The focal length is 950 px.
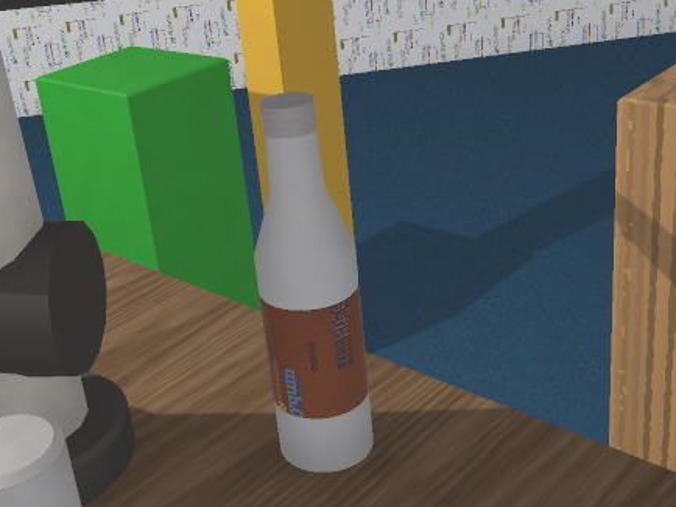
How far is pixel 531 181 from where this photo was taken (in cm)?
255.8

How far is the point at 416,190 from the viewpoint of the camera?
8.434ft

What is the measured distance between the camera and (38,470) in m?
0.407

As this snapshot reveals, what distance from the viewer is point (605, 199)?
2.414 m

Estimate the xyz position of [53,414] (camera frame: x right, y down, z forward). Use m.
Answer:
(-0.174, 0.099, 0.575)

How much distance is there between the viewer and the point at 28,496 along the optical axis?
406mm

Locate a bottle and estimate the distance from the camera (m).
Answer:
(310, 299), 0.542 m

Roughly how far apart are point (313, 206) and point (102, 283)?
0.527 feet

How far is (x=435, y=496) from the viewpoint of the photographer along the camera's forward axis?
571 mm

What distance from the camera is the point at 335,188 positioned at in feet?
5.948

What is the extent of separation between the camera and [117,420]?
0.601 m

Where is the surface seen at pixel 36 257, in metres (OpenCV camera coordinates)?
(-0.170, 0.003, 0.525)
